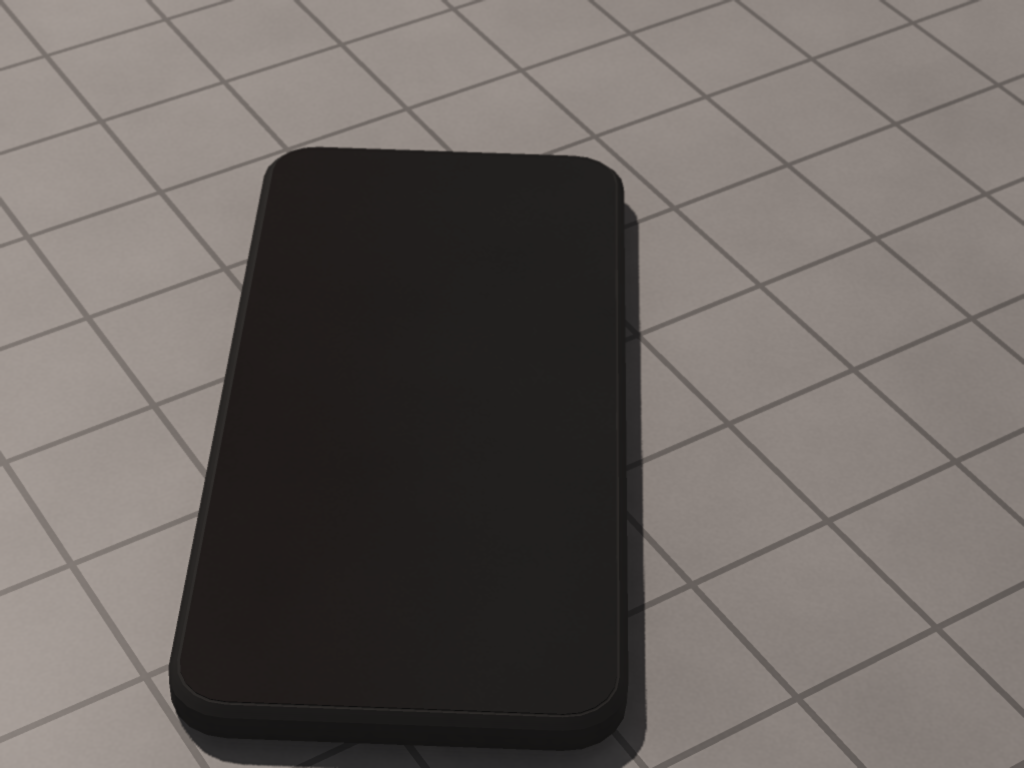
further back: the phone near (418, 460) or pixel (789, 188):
Pixel (789, 188)
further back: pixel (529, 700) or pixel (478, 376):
Pixel (478, 376)
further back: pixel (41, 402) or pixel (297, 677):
Pixel (41, 402)
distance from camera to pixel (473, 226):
0.446 m
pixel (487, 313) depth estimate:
0.425 m
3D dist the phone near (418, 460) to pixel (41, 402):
0.075 m
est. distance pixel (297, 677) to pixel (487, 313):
0.096 m
